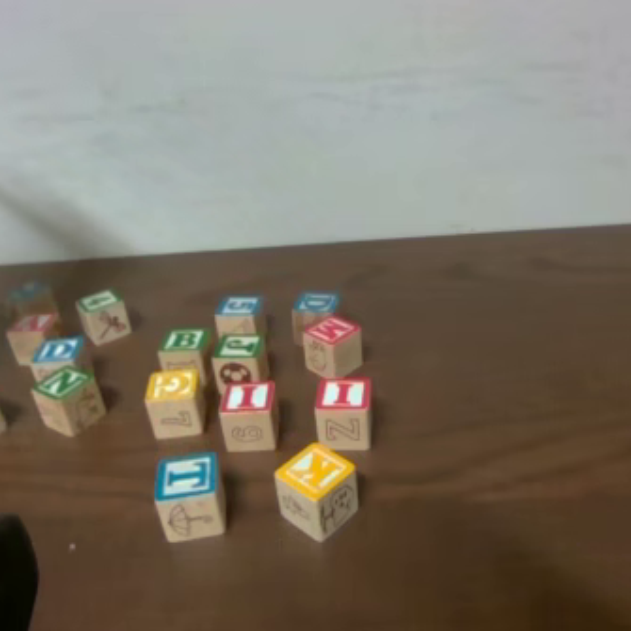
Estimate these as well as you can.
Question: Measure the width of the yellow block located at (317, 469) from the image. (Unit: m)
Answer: 0.029 metres

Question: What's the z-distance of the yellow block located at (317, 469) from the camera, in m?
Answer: 0.304 metres

